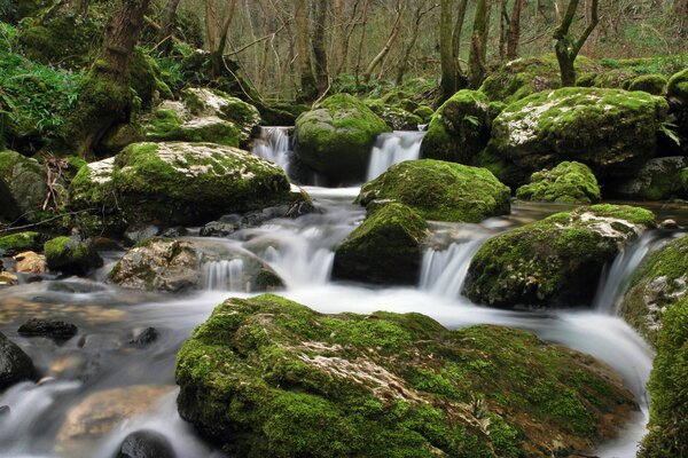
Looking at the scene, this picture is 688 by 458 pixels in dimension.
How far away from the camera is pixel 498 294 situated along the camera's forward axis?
5203mm

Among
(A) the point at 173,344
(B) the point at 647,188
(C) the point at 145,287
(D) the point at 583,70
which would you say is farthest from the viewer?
(D) the point at 583,70

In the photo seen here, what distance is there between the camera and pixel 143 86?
1117 centimetres

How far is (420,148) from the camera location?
11594 mm

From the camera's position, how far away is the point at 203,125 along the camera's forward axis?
11461 millimetres

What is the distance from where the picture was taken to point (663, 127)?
871 cm

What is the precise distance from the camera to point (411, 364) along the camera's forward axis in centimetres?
278

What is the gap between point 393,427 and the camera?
2.32 metres

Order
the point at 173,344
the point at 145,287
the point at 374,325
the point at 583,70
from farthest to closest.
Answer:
the point at 583,70
the point at 145,287
the point at 173,344
the point at 374,325

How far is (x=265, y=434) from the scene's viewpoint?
233cm

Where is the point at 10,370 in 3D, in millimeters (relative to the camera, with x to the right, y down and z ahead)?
(-2305, 980, 3482)

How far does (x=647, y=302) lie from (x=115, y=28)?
950cm

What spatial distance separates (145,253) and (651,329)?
5381 mm

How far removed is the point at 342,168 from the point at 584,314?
25.5ft

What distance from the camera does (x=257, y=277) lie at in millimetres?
6188

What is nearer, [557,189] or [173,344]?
[173,344]

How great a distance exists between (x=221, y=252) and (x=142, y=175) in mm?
2179

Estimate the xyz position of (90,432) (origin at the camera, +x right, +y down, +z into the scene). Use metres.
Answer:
(-1.57, 1.26, 3.10)

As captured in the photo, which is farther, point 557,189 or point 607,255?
point 557,189

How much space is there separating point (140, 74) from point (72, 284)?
6687 mm

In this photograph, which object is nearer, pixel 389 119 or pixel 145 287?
pixel 145 287

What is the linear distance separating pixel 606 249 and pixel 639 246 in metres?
0.39

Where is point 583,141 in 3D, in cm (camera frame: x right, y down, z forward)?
(430, -158, 905)
